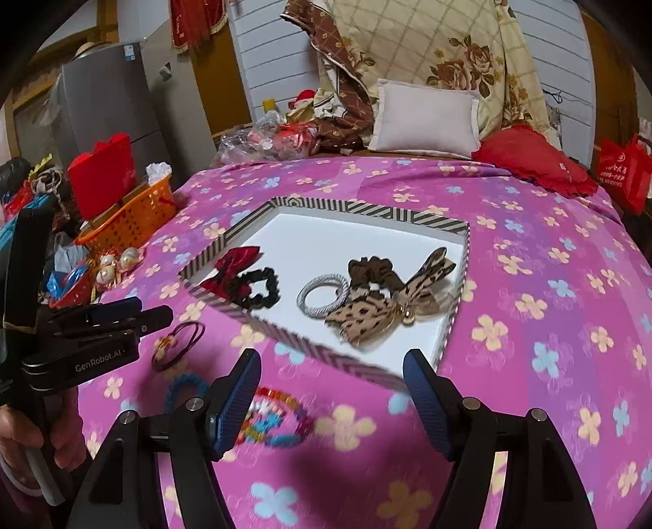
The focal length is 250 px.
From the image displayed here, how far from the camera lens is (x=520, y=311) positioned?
0.705ft

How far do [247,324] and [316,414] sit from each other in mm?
125

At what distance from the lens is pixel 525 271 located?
253 mm

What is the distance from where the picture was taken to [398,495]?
12.7cm

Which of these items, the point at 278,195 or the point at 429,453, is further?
the point at 278,195

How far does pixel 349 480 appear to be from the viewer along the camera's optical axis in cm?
14.3

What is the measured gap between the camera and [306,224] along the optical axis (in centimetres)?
40.0

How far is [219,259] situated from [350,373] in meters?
0.26

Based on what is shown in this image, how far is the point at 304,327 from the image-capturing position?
0.827 ft

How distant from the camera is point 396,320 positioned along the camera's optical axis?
0.24 m

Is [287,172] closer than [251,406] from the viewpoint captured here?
No

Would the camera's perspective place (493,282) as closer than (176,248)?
Yes

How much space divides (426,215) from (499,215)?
179 millimetres

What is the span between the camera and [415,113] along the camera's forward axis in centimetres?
71.7

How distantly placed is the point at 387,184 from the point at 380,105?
2.086 feet

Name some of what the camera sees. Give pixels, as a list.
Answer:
- multicoloured beaded bracelet [275,419]

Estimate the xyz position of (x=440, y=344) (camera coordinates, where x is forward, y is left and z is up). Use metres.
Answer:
(0.188, -0.092, -0.046)

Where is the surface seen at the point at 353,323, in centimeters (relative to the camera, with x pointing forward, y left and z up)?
(21.3, -2.2, -3.0)
